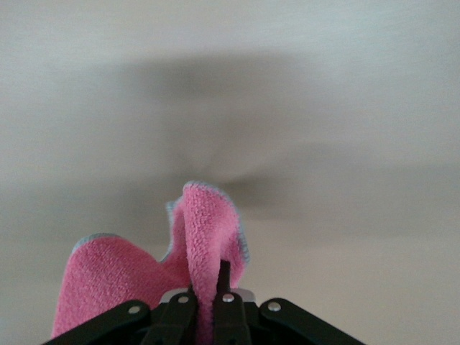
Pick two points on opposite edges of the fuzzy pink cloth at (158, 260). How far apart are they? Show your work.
True size ≈ 10.3 cm
Edge pixels: (70, 256), (245, 265)
Size in the image = √((245 − 70)² + (265 − 256)²) = 175 px
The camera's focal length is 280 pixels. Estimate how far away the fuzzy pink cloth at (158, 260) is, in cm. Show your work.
Distance = focal length × true size / size in the image = 280 × 10.3 / 175 = 16.5 cm
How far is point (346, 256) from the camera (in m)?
0.270
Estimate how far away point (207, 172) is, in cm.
25.7
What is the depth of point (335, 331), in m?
0.094
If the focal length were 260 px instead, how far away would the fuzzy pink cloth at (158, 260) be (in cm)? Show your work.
Distance = focal length × true size / size in the image = 260 × 10.3 / 175 = 15.3 cm
